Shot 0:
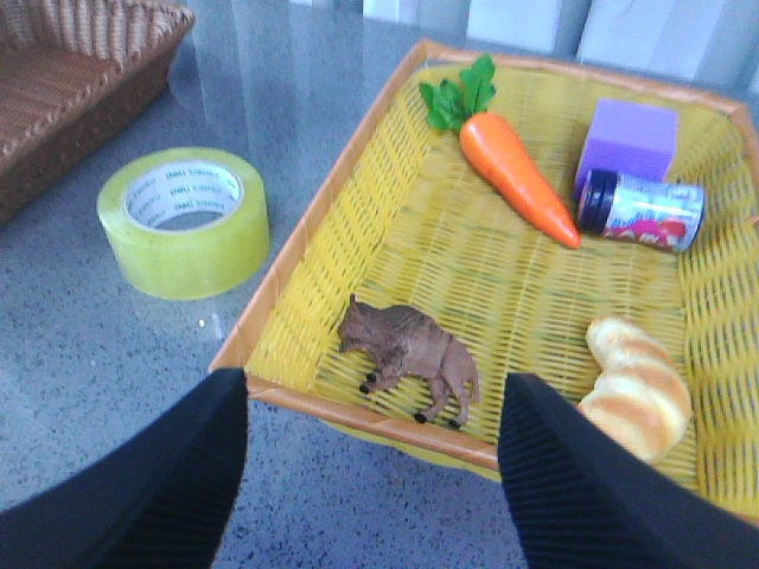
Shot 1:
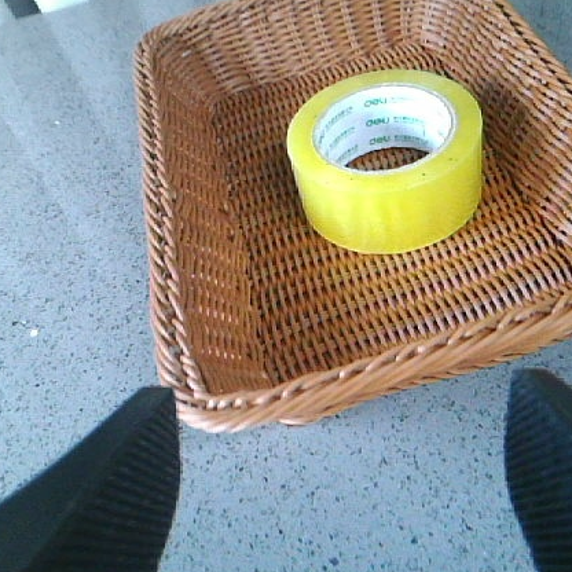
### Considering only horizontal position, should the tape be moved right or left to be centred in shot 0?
Right

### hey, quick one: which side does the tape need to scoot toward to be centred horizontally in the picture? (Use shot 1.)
Left

